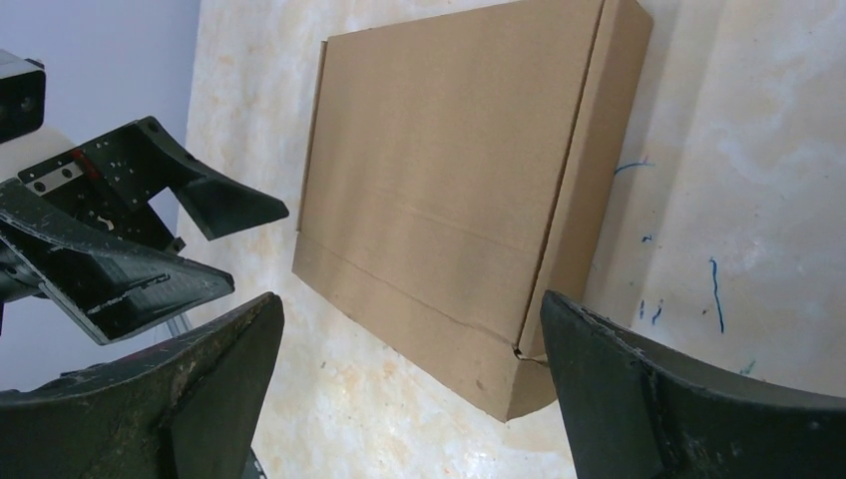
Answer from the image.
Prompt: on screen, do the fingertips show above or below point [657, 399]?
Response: Above

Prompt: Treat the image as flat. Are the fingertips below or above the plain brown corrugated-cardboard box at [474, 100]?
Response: Below

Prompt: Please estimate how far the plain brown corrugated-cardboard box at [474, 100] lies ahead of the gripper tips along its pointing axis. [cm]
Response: ~8 centimeters

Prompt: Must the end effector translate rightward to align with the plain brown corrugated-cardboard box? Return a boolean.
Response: True

